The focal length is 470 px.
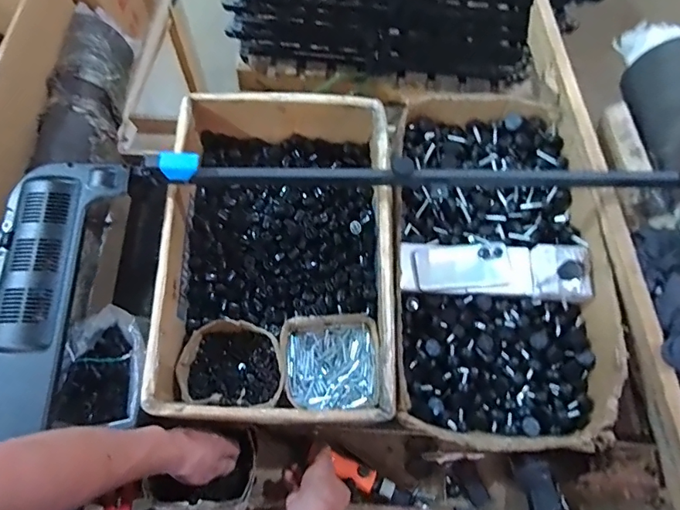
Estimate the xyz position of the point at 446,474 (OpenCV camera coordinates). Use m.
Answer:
(0.177, 0.370, 0.806)

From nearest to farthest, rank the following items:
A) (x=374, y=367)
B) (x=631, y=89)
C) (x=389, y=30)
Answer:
(x=374, y=367) < (x=631, y=89) < (x=389, y=30)

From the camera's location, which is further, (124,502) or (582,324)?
(582,324)

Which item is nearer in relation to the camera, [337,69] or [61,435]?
[61,435]

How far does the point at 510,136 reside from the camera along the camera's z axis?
0.893 meters

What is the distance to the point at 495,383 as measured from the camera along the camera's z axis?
768mm

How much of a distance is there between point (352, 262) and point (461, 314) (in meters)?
0.200

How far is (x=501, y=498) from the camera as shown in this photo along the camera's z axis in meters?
0.795

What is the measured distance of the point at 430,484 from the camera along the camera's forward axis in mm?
798

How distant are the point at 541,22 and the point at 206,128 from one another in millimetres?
649

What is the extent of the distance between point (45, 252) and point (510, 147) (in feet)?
2.613

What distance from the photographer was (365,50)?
5.459ft

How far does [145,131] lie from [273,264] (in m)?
0.482

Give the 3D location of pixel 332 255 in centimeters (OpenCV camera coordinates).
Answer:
(-1.4, 0.1, 82.4)

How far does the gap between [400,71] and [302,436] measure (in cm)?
137.3

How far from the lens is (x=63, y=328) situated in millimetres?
600

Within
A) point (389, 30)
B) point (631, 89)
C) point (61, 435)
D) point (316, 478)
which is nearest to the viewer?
point (61, 435)

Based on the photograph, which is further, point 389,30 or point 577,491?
point 389,30

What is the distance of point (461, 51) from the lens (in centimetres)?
168.3

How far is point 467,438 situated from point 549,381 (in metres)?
0.189

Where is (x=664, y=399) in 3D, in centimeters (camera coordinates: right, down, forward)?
(43.2, 19.3, 65.9)

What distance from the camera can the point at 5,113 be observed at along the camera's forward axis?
2.285ft

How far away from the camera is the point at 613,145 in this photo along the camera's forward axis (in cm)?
88.0
